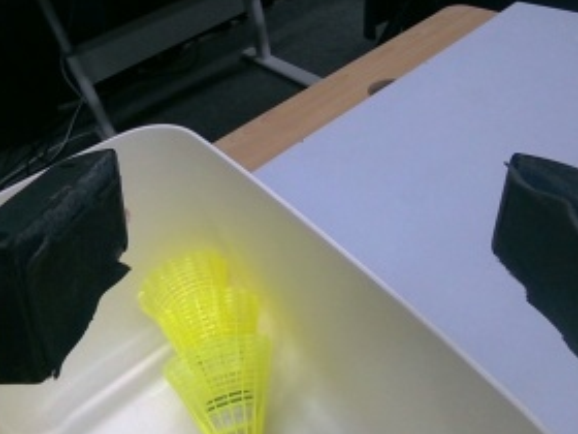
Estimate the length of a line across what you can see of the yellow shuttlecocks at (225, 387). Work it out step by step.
Actual span ≈ 5.4 cm
Edge pixels: (174, 387), (267, 387)
Apparent span = 267 − 174 = 93 px
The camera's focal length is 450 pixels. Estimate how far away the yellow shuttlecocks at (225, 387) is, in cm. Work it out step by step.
Distance from the camera = focal length × actual span ÷ apparent span = 450 × 5.4 ÷ 93 = 26.1 cm
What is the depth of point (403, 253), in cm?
34.5
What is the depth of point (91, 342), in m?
0.297
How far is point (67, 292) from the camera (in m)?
0.077
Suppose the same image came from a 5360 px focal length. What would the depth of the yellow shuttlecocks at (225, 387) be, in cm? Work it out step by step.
Distance from the camera = focal length × actual span ÷ apparent span = 5360 × 5.4 ÷ 93 = 311.2 cm
